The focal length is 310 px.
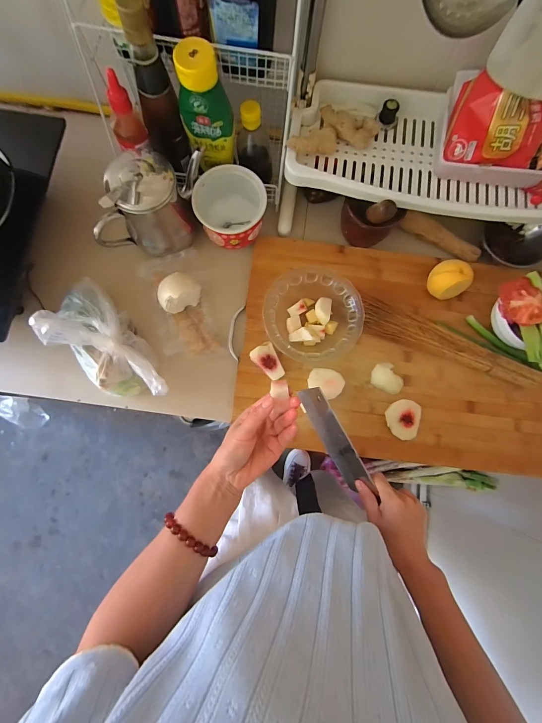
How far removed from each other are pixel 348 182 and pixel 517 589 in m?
0.937

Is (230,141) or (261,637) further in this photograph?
(230,141)

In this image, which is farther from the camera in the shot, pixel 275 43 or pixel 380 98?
pixel 380 98

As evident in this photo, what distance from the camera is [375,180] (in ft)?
1.674

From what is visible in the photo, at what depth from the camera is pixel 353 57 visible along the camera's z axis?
0.528m

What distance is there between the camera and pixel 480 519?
31.89 inches

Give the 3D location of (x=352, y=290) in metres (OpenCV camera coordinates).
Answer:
(0.137, -0.119, 0.512)

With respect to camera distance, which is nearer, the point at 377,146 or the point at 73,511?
the point at 377,146

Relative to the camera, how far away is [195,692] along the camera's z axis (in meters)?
0.188

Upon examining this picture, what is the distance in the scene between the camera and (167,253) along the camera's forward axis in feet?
1.860

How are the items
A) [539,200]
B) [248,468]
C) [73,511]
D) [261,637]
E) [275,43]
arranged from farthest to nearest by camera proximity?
[73,511], [539,200], [275,43], [248,468], [261,637]

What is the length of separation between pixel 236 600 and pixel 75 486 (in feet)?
4.231

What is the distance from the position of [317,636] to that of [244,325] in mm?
445

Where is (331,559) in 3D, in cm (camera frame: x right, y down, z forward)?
(6.0, 19.6, 30.3)

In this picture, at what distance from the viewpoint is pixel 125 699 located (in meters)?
0.193

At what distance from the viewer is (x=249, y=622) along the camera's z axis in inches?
9.18

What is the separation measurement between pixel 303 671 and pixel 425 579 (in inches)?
9.33

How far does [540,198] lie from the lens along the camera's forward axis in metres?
0.495

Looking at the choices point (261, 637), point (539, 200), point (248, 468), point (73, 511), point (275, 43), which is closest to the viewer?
point (261, 637)

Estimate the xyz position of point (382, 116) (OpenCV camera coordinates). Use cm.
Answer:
(19.0, -41.7, 52.1)

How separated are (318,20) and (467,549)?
116.6 cm

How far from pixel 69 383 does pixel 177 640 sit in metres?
0.719

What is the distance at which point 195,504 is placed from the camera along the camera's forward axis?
0.341 meters
